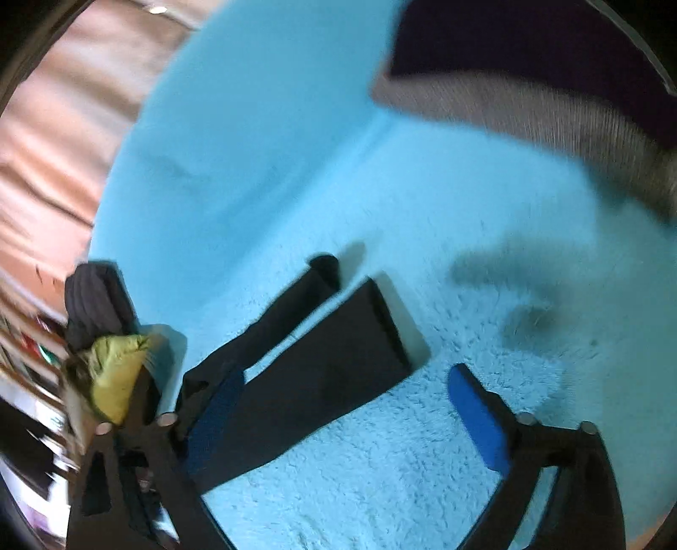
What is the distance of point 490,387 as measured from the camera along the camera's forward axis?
0.409 ft

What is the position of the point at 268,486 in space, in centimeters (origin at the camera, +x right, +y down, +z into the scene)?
(-7.6, 19.7, 19.8)

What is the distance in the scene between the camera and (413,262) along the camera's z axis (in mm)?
216

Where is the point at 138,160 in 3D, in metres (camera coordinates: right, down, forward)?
(-0.488, -0.307, 0.411)

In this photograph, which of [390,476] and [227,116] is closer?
[390,476]

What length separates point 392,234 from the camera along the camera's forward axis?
10.09 inches

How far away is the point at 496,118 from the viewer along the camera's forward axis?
7.28 inches

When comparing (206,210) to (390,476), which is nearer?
(390,476)

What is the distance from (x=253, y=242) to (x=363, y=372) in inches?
18.17

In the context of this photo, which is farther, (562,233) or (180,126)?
(180,126)

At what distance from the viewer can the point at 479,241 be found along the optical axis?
175 millimetres

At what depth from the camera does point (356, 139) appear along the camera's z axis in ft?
1.462

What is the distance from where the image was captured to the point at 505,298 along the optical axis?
0.143 metres

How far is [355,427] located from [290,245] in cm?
33.8

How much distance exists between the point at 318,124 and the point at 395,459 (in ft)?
1.714

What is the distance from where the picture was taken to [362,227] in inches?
11.92

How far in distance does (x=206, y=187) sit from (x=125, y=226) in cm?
28.7

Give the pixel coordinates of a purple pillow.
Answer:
[550,76]
